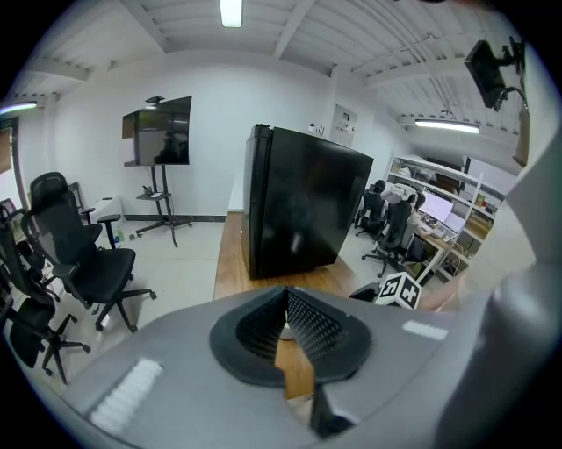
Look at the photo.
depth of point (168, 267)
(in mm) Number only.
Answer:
1129
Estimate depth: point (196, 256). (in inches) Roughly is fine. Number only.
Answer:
54
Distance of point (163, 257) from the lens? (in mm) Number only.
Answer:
1226
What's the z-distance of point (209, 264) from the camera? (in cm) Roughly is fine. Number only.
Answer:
133
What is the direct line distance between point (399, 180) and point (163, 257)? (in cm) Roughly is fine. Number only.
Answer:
468
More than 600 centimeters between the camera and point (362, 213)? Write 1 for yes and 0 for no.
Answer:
0
